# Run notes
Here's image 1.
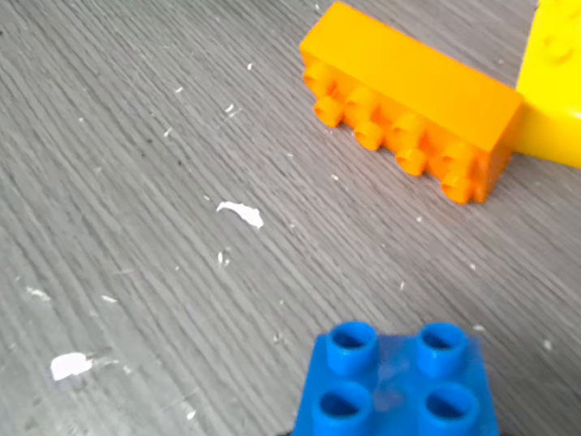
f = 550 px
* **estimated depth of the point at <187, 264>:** 0.17 m
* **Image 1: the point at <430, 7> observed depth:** 0.19 m
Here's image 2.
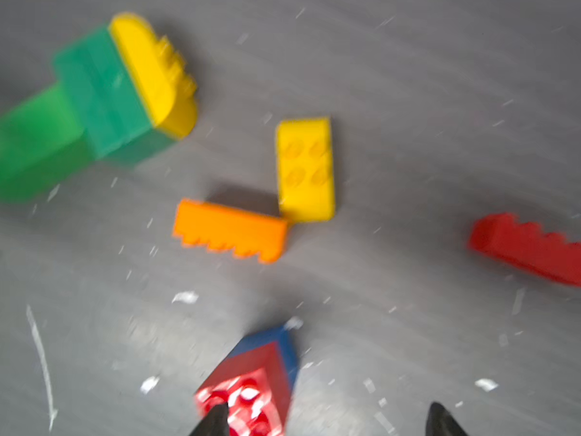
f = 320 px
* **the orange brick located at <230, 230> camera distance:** 0.19 m
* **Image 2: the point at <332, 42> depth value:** 0.22 m
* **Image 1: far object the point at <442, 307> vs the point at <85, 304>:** the point at <85, 304>
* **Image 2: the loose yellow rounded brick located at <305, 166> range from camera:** 0.20 m
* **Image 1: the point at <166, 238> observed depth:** 0.18 m
